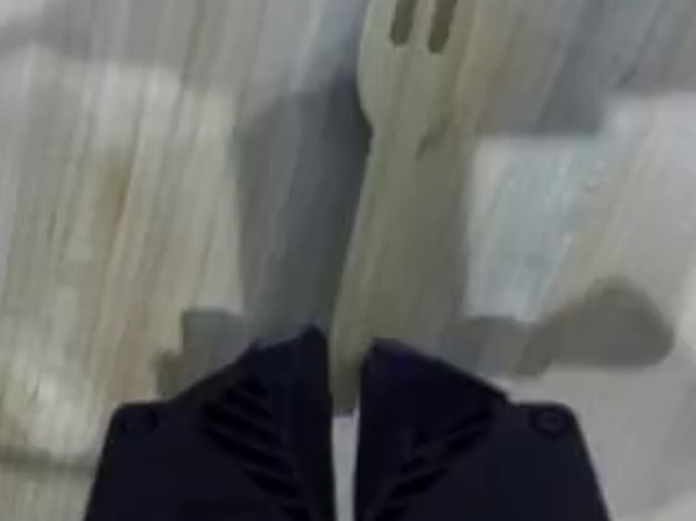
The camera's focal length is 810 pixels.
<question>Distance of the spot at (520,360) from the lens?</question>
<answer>Around 8.4 inches.</answer>
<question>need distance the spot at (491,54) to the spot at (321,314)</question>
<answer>About 3.0 inches.</answer>
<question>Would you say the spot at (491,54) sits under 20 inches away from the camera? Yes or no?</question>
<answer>Yes.</answer>
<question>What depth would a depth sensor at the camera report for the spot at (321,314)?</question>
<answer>Maybe 8.3 inches.</answer>
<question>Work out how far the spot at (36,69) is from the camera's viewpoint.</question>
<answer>Roughly 7.6 inches.</answer>
